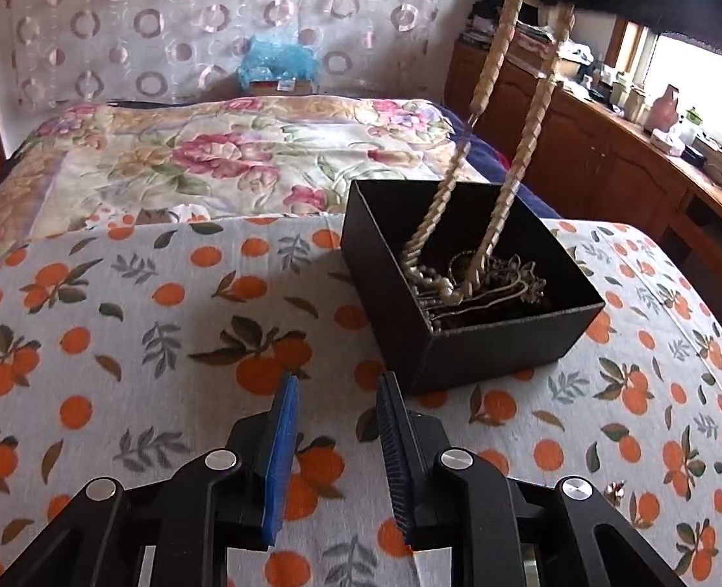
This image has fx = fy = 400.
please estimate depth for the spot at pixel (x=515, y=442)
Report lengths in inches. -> Close to 7.9 inches.
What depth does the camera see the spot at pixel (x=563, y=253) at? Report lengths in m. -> It's about 0.240 meters away.
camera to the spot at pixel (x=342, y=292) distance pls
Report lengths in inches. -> Looks like 10.2 inches.
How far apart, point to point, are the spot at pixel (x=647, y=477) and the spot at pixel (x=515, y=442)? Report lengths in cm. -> Looks like 10.9 centimeters.
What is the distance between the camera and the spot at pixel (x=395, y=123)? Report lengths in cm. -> Approximately 126.4 centimeters.
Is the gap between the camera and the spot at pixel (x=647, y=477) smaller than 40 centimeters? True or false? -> true
